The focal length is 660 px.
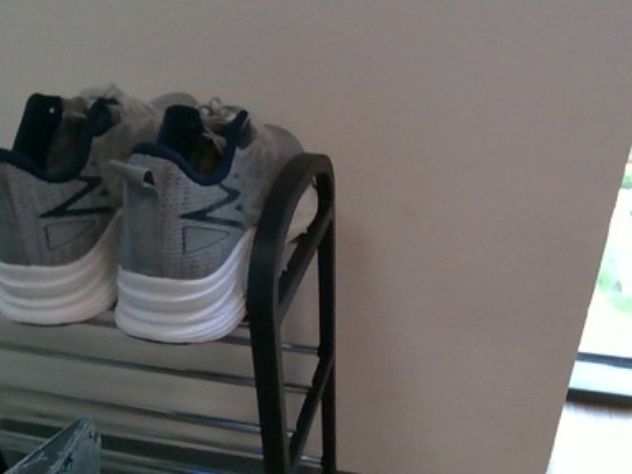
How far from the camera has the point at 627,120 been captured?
0.568 m

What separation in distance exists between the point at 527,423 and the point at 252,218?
507 mm

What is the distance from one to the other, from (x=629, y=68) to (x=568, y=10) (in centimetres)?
7.1

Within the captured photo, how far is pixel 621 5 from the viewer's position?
0.528 metres

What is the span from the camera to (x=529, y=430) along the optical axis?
76.6 cm

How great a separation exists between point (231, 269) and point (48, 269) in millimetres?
118

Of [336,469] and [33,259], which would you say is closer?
[33,259]

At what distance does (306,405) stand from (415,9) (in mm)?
368

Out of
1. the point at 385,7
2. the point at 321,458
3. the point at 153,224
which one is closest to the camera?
the point at 153,224

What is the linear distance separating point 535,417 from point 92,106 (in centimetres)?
59.3

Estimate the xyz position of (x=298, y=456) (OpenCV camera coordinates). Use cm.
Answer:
(-1.5, 18.8, 54.7)

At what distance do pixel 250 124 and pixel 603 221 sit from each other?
36.4cm

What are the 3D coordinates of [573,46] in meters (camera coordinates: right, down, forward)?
(0.211, -0.155, 0.548)

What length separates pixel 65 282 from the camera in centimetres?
42.3

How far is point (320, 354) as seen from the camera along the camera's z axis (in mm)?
658

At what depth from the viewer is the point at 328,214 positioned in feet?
1.796

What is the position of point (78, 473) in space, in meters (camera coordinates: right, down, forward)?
(-0.033, 0.033, 0.088)

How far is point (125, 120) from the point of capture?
43.9 centimetres

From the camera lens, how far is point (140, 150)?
1.232 ft

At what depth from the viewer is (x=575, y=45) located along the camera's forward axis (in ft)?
1.793

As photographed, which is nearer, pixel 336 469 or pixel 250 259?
pixel 250 259

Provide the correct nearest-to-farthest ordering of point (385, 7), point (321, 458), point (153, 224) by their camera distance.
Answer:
1. point (153, 224)
2. point (385, 7)
3. point (321, 458)
